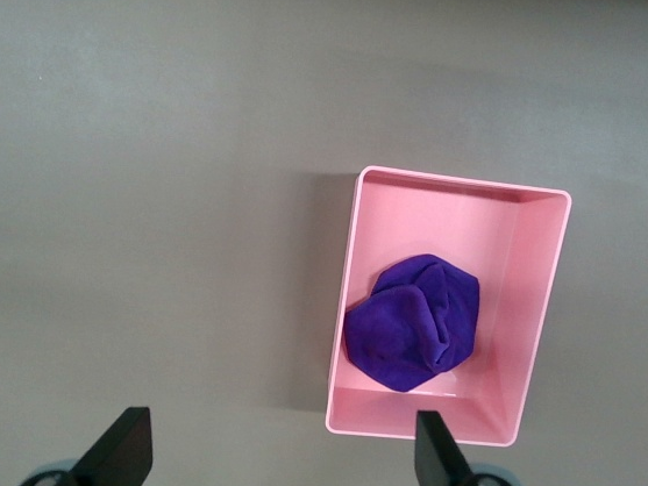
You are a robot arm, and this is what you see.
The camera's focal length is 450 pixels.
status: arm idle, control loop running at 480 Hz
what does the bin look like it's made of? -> Plastic, by the look of it
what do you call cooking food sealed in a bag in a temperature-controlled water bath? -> Sous vide
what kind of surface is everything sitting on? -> A plain, smooth grey surface
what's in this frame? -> A crumpled purple cloth sits in a pink rectangular bin on a plain grey surface, with two dark gripper fingers at the bottom edge.
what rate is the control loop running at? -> 480 Hz
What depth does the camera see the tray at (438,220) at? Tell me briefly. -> Approximately 59.8 cm.
